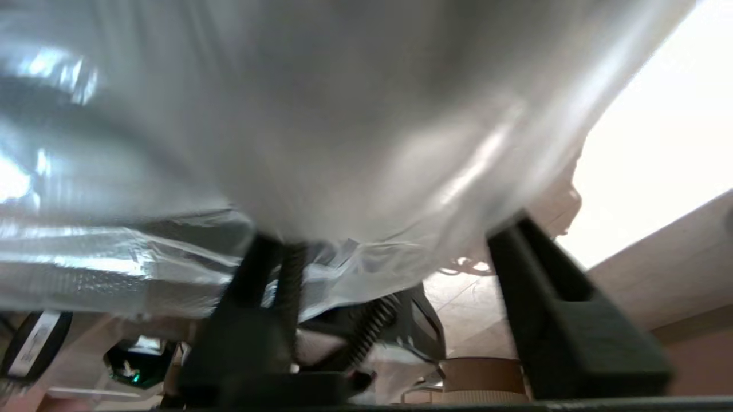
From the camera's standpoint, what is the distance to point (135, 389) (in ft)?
1.811

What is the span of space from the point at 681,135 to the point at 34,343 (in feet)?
2.193

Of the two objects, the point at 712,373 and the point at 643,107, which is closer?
the point at 643,107

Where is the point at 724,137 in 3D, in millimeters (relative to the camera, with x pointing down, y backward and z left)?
(-83, -431, -431)

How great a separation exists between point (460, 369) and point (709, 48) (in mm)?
1079

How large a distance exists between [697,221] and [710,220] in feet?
0.053

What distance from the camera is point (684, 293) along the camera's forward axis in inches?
29.80

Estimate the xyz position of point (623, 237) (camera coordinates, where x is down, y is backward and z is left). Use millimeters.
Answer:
(52, -611, -436)

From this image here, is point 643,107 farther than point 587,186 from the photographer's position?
No

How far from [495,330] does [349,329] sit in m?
0.800

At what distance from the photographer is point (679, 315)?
84.2cm

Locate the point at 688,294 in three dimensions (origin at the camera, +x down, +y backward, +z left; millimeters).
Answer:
(186, -760, -682)

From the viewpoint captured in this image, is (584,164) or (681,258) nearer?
(584,164)

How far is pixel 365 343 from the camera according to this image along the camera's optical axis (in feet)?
0.981

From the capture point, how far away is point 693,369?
821 mm

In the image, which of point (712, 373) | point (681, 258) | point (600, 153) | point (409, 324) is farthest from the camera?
point (712, 373)

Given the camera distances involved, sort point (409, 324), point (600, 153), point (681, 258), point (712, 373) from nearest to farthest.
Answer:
1. point (409, 324)
2. point (600, 153)
3. point (681, 258)
4. point (712, 373)

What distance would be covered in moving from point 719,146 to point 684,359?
662 millimetres

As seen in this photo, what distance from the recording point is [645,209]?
1.794 ft

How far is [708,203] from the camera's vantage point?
0.529 meters

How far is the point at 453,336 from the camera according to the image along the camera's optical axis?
1.050 metres

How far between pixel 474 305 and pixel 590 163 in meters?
0.489

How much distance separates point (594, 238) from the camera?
61.6 cm
